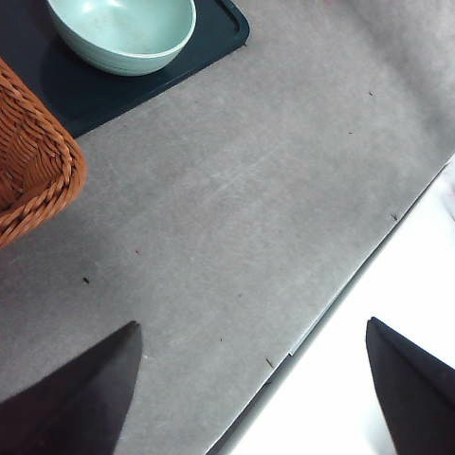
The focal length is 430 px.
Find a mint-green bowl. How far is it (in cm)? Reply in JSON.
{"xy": [120, 32], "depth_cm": 40.4}
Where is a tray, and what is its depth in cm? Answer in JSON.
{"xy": [88, 90], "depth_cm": 37.0}
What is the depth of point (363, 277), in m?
0.427
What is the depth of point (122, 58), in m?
0.338
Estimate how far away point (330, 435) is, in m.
0.356
